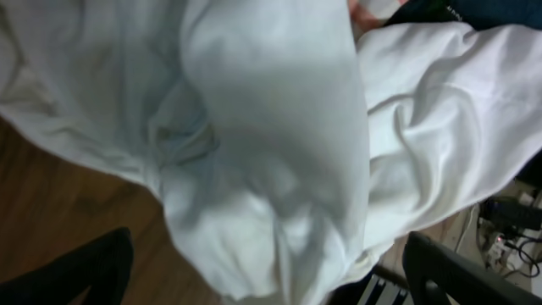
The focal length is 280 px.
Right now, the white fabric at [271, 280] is 7 cm from the gripper tips.
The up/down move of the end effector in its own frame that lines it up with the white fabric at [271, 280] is 6 cm down.
